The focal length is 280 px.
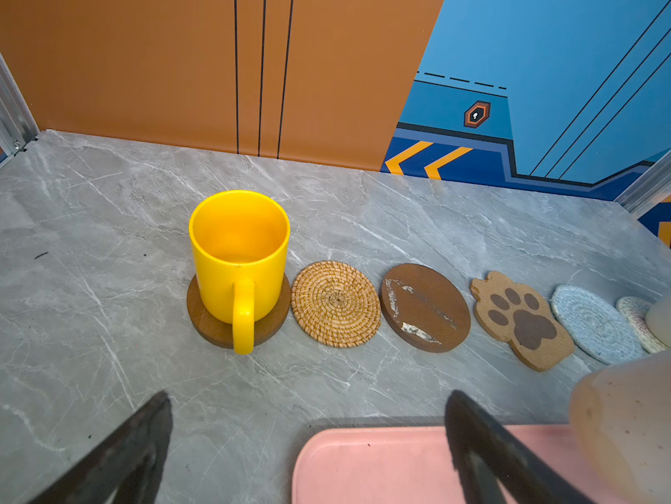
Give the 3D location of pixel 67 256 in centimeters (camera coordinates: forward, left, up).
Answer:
(28.3, 29.4, -0.5)

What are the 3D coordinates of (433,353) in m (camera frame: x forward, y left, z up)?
(0.324, -0.105, -0.104)

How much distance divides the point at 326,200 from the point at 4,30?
0.482 m

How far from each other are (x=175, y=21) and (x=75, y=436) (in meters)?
0.449

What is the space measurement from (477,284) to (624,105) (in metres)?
0.453

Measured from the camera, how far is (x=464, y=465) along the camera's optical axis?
9.0 centimetres

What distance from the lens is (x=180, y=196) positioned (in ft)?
1.235

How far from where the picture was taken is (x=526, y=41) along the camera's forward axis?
17.59 inches

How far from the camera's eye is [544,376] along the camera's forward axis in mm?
343

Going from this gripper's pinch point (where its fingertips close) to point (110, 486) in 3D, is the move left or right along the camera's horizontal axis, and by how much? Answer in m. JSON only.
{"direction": "left", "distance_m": 0.042}

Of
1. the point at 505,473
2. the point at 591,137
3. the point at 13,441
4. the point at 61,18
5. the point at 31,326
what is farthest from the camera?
the point at 591,137

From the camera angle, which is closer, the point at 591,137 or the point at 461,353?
the point at 461,353

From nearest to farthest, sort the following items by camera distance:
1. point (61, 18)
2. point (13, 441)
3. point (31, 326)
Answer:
point (13, 441) < point (31, 326) < point (61, 18)

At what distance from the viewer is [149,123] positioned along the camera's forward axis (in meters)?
0.439

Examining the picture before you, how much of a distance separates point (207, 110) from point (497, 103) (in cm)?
49.0

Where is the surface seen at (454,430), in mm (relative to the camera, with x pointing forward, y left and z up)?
(96, -38, -54)

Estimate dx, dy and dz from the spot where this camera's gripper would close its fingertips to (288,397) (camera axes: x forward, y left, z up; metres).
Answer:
(0.163, 0.035, -0.075)

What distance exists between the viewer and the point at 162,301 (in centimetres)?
28.0

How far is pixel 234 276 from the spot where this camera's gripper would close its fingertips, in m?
0.136

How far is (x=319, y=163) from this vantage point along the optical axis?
538 mm

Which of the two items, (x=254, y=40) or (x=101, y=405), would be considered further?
(x=254, y=40)

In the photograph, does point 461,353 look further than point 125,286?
Yes

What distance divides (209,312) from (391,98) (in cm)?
41.7

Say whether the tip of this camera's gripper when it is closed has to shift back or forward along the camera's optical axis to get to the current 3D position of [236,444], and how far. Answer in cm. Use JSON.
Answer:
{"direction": "forward", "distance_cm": 13.1}

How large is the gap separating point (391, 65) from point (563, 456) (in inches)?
19.14

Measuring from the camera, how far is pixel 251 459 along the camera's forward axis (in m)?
0.222

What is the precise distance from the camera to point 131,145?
0.422 meters
